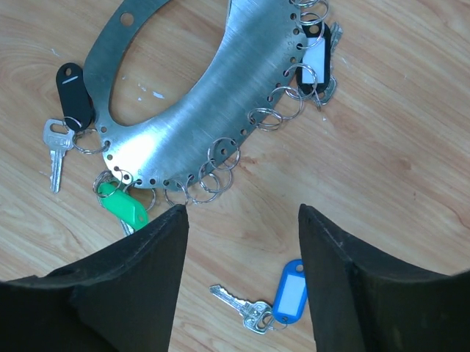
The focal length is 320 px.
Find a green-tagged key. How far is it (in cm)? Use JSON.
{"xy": [120, 203], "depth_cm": 20.9}
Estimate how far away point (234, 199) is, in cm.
22.3
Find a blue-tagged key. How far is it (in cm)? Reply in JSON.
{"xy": [291, 298], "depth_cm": 22.4}
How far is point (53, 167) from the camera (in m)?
0.226
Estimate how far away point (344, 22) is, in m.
0.206
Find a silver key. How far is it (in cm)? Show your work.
Pixel: (59, 141)
Edge pixels: (58, 120), (58, 190)
Apparent size = 190 − 120 = 70 px
Actual size ≈ 5.0 cm
Depth = focal length × actual size ÷ apparent size = 320 × 5.0 ÷ 70 = 22.9 cm
